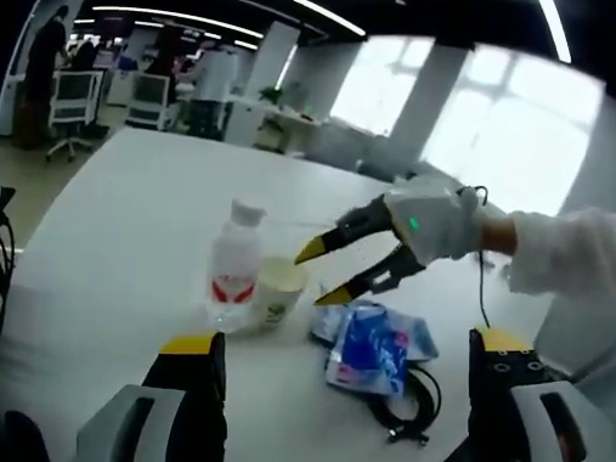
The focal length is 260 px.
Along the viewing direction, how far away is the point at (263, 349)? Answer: 30.4 cm
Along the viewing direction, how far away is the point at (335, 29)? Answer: 415.7 cm
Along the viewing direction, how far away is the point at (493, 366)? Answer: 6.7 cm
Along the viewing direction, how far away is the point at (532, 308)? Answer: 69.0 cm
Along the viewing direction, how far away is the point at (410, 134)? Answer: 301.6 cm
